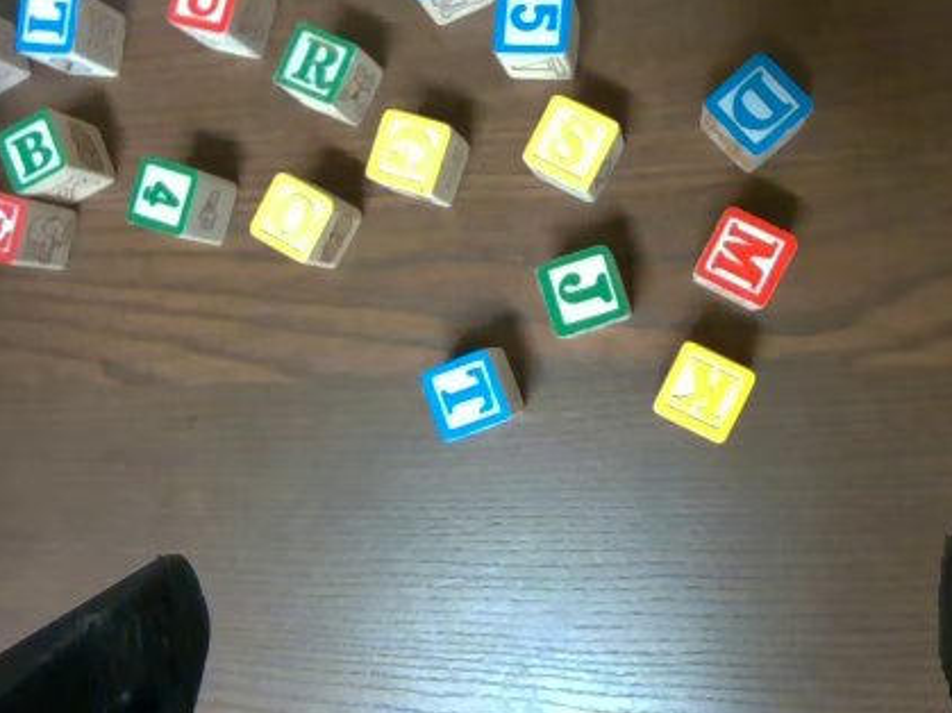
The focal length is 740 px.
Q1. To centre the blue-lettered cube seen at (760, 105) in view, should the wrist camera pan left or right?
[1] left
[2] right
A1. [2]

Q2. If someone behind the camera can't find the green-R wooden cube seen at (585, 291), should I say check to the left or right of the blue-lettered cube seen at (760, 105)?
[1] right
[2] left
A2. [2]

